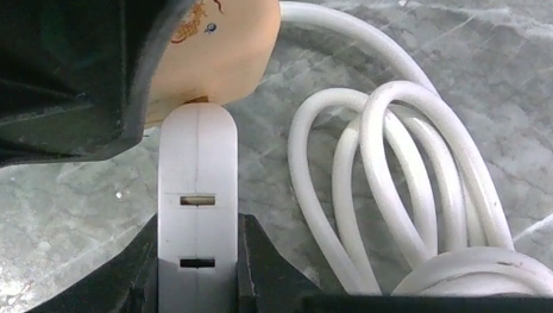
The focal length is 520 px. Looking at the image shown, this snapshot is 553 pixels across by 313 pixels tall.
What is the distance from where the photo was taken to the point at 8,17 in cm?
5.4

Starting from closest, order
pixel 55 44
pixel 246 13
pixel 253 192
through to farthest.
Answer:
pixel 55 44 → pixel 246 13 → pixel 253 192

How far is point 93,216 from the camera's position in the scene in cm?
18.2

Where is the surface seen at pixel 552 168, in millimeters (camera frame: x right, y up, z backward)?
(104, -5, -206)

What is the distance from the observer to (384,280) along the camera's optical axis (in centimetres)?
19.3

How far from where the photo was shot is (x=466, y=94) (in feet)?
0.670

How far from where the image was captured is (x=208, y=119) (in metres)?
0.108

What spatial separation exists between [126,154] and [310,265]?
0.259ft

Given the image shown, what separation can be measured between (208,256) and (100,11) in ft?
0.192

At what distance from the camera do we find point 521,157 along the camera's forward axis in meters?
0.204

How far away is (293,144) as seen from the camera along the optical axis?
18.8cm

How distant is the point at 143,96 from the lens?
0.285 ft

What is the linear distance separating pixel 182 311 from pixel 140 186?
0.090 metres

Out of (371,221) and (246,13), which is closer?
(246,13)

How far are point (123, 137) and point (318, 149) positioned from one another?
103mm

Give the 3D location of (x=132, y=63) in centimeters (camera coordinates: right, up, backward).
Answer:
(-2.0, 1.3, -7.0)

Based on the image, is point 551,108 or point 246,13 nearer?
point 246,13

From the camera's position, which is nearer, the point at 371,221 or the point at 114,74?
the point at 114,74

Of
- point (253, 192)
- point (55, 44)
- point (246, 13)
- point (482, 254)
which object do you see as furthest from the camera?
point (253, 192)

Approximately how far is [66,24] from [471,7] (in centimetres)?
18.4

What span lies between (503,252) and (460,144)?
38 millimetres

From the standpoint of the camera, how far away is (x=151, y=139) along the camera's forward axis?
0.187 m

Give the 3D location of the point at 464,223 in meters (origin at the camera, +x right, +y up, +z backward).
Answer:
(0.059, -0.021, -0.168)
